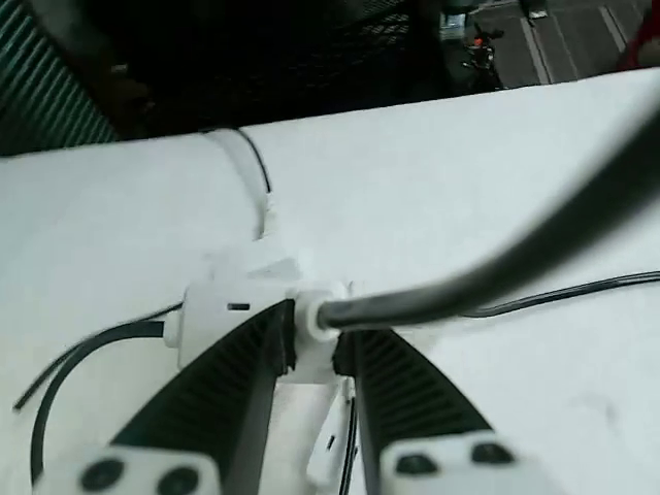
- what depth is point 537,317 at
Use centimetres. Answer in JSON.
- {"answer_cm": 24.5}
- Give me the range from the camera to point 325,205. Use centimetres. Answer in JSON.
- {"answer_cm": 31.3}
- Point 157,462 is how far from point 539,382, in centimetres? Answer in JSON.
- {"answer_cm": 20.6}
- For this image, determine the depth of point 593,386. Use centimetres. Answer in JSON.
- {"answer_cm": 22.3}
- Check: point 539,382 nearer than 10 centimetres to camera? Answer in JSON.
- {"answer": false}
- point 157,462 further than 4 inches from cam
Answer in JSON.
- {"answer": false}
